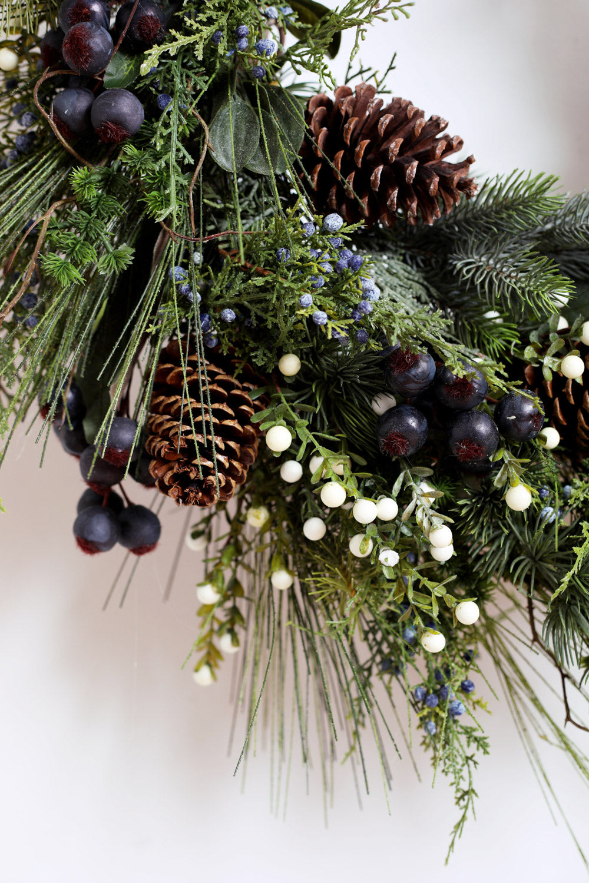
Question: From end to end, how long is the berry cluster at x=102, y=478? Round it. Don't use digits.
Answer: eight centimetres

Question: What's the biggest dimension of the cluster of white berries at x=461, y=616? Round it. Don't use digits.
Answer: three centimetres

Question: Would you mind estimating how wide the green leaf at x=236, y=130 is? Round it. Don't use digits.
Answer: two centimetres

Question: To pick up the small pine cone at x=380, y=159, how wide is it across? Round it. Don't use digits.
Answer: five centimetres

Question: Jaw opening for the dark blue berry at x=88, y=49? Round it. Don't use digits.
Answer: two centimetres

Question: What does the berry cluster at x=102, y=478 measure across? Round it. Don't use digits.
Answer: four centimetres

